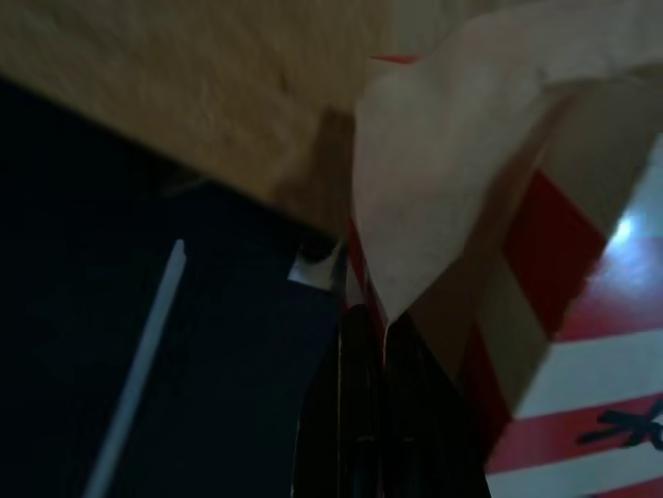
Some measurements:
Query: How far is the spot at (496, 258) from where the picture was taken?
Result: 8.0 cm
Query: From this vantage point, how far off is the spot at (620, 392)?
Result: 7.9 cm
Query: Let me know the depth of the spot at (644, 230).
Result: 6.7 cm
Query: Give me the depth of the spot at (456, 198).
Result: 7.9 cm
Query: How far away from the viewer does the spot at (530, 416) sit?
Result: 7.7 cm
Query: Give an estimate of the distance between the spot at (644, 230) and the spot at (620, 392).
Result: 3.3 cm
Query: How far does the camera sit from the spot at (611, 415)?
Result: 8.2 cm
